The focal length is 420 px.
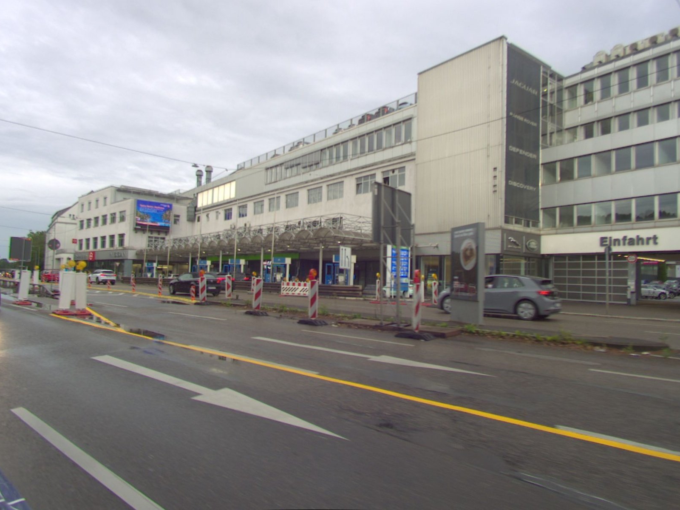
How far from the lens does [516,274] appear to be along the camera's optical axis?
15193 mm

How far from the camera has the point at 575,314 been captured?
45.2 feet

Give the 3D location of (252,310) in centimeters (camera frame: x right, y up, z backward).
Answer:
(-314, -191, -1490)

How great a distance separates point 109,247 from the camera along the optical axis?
73.3 meters

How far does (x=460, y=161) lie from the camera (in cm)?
3394

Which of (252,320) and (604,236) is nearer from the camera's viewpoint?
(252,320)

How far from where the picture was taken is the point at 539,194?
34.6 m

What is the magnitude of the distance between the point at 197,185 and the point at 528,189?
192 ft

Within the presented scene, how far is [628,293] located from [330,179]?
28.5 metres

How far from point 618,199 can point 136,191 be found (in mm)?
74734

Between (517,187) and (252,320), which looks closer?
(252,320)

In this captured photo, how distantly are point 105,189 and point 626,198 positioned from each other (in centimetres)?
7806

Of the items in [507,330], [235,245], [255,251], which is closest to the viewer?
[507,330]

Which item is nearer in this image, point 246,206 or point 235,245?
point 235,245

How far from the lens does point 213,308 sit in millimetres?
15160

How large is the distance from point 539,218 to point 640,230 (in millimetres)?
6863

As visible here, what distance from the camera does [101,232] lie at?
75.9 m

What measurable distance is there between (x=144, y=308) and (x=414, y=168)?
92.2ft

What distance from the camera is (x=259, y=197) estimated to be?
2285 inches

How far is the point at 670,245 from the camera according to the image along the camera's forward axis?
91.3ft

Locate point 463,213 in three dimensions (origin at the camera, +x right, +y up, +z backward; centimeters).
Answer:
(951, 312, -3348)

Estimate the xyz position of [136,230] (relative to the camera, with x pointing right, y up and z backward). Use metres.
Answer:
(-33.97, 3.89, -68.84)

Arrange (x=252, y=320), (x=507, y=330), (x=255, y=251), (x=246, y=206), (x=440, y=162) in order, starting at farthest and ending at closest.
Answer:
(x=246, y=206) → (x=255, y=251) → (x=440, y=162) → (x=252, y=320) → (x=507, y=330)
